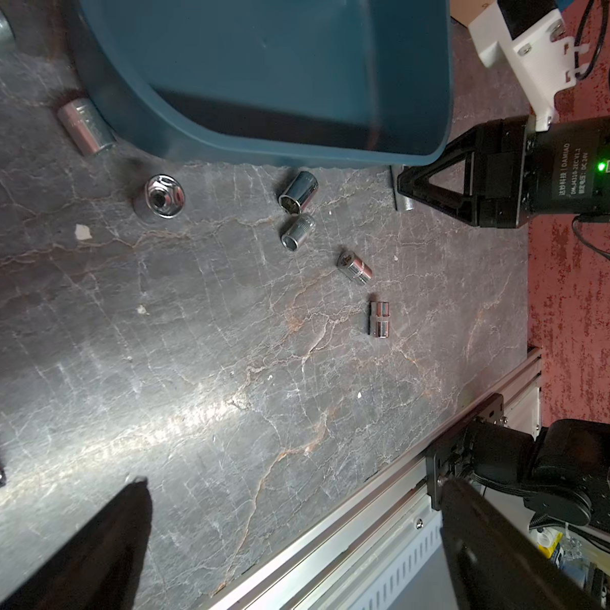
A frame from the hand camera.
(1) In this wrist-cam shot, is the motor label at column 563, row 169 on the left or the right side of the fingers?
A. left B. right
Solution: B.
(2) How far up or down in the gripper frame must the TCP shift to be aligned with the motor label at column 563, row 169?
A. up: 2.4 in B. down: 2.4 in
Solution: A.
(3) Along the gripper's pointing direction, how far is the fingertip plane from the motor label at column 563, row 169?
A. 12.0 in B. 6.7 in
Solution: B.
